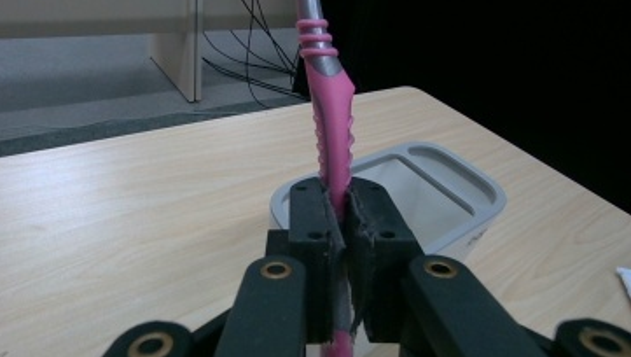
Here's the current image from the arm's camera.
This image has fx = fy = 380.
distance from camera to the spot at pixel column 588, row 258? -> ~0.407 metres
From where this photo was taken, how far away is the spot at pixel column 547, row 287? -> ~0.358 metres
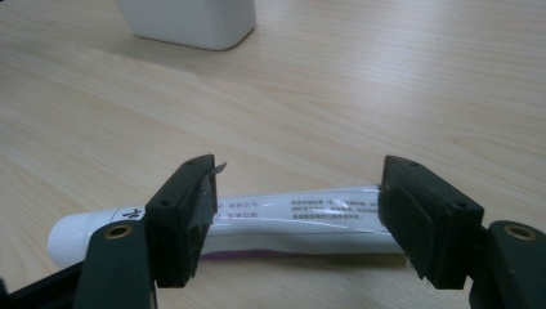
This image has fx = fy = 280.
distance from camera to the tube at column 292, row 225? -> ~0.131 metres
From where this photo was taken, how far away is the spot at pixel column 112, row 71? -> ~0.281 metres
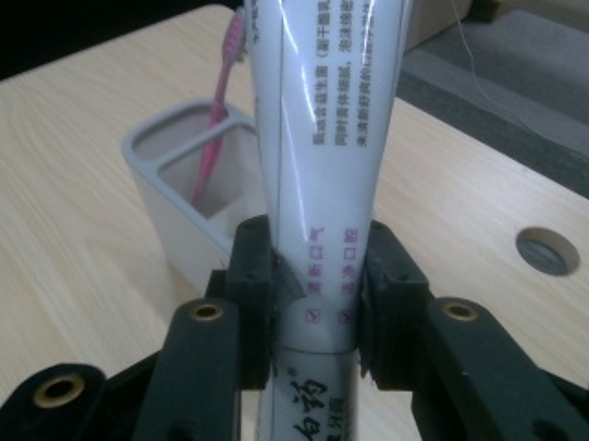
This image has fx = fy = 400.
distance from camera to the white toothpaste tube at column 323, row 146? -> ~0.078 metres
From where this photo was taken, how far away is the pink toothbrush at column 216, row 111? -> ~0.258 metres
